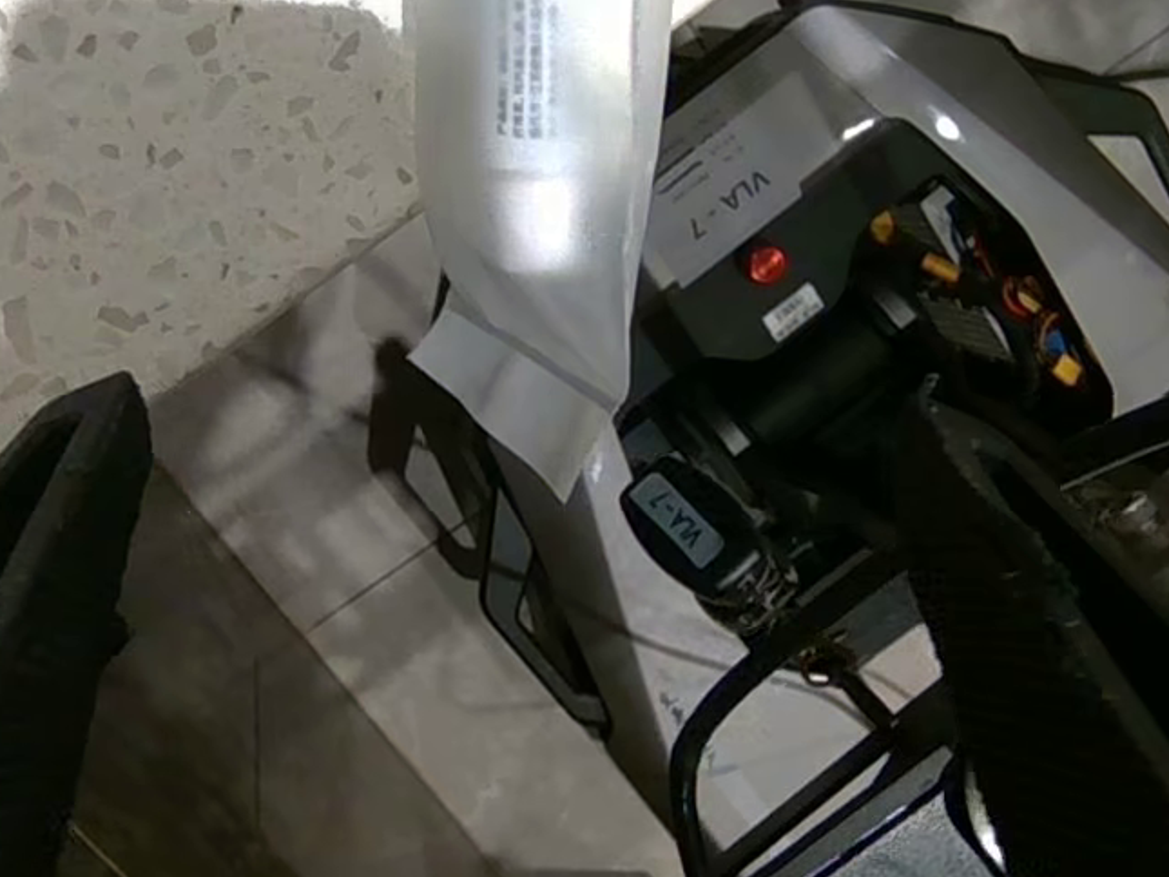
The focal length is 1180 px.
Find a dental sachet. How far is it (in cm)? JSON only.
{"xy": [530, 89], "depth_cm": 12.3}
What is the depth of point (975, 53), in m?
0.781
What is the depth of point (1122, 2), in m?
1.038
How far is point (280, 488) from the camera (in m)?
1.146
